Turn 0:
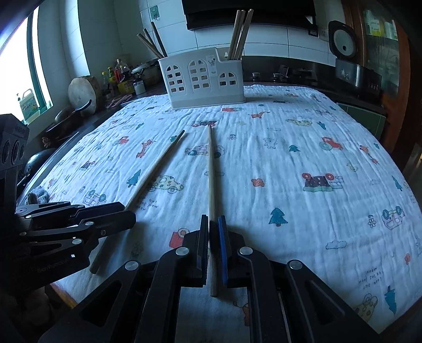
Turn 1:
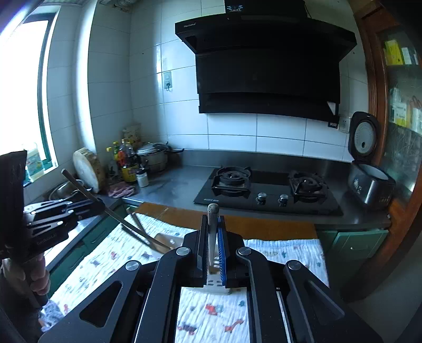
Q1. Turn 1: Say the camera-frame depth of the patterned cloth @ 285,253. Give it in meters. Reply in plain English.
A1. 0.442 m, roughly.

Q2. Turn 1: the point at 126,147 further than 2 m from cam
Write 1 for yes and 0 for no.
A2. 0

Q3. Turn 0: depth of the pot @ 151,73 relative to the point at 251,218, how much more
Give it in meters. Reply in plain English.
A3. Around 0.784 m deeper.

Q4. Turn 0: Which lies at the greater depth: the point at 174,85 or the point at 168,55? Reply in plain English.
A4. The point at 168,55 is further.

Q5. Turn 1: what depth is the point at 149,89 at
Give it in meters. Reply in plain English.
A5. About 1.053 m from the camera.

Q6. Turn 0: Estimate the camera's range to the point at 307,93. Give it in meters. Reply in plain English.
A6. The point at 307,93 sits about 0.396 m away.

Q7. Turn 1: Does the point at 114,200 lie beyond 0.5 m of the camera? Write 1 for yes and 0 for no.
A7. 1

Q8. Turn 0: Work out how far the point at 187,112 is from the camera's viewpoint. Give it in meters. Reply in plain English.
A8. Roughly 0.352 m from the viewpoint.

